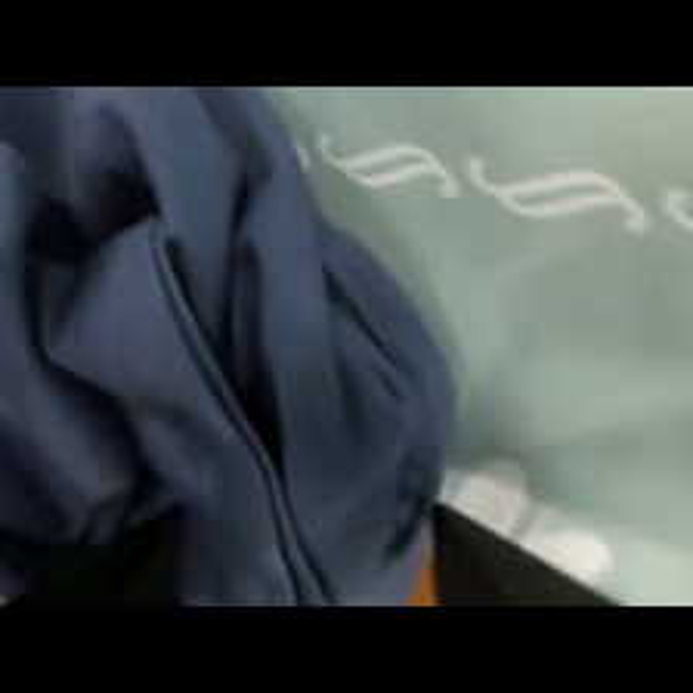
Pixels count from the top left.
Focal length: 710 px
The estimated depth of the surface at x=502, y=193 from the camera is 5 in.
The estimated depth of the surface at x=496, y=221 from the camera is 6 in.
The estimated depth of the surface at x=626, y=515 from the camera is 6 in.
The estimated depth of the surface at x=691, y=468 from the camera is 5 in.
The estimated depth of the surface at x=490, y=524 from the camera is 7 in.
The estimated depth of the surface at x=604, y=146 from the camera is 5 in.
